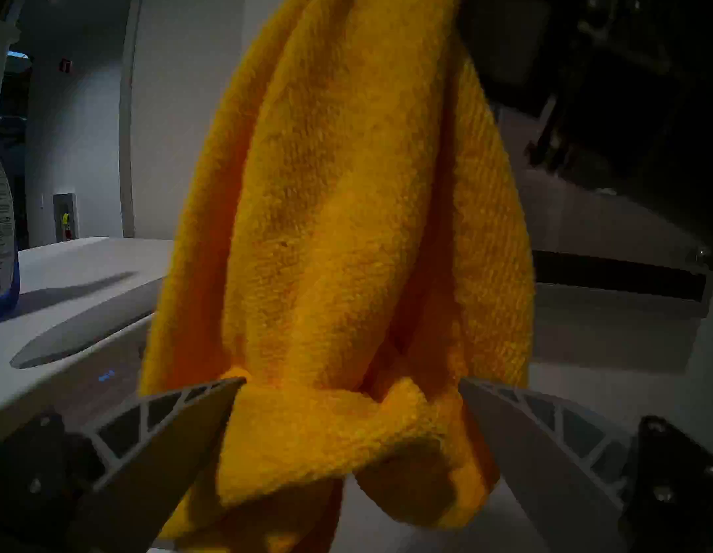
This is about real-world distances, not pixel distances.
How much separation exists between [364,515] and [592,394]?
40.6 cm

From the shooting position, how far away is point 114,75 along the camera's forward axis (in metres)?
2.200

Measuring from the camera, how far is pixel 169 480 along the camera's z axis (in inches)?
2.76

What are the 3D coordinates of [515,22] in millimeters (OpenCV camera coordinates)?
(158, -254, 282)

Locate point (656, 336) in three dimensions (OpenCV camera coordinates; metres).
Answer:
(0.409, 0.077, 0.373)

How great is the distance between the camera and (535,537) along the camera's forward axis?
448 millimetres

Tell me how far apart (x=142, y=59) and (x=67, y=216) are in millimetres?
2909

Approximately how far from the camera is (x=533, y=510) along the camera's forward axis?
0.068m

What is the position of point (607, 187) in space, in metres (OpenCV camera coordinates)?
(0.259, -0.094, 0.303)

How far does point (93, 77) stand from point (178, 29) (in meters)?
2.693

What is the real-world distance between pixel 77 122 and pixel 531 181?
3554mm

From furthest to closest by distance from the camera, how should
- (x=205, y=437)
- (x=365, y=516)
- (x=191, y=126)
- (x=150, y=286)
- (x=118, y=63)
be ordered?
1. (x=118, y=63)
2. (x=191, y=126)
3. (x=365, y=516)
4. (x=150, y=286)
5. (x=205, y=437)

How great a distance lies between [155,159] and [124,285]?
20.34 inches

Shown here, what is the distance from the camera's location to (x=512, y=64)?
293mm

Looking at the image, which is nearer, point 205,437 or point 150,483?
point 150,483

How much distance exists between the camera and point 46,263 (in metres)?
0.403

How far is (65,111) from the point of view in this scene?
7.690 feet

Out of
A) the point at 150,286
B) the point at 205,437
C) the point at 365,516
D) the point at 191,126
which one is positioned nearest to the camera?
the point at 205,437

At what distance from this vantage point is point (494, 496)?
445 mm

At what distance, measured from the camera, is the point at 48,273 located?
1.149ft

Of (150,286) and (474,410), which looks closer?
(474,410)

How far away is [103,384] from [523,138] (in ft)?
1.380
